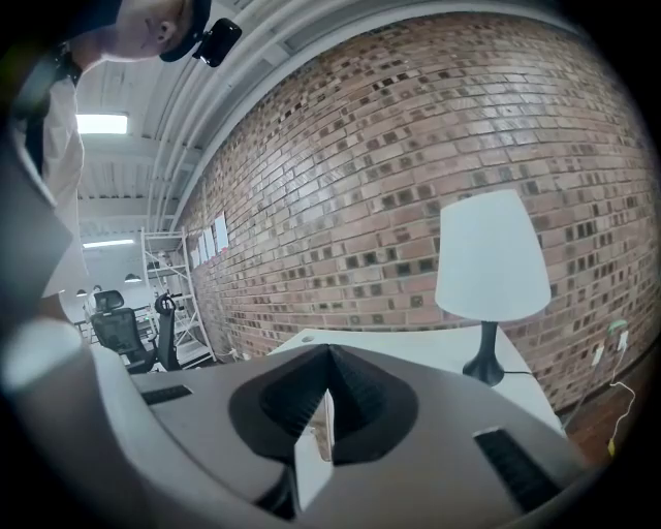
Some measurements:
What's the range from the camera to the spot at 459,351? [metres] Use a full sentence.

From the viewpoint of this photo, the spot at 459,351 is 0.310 meters away.

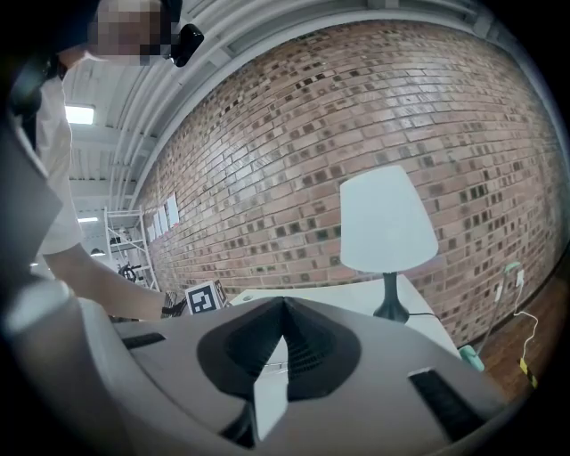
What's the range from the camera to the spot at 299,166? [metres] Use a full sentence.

From the viewpoint of this photo, the spot at 299,166 is 0.561 meters away.

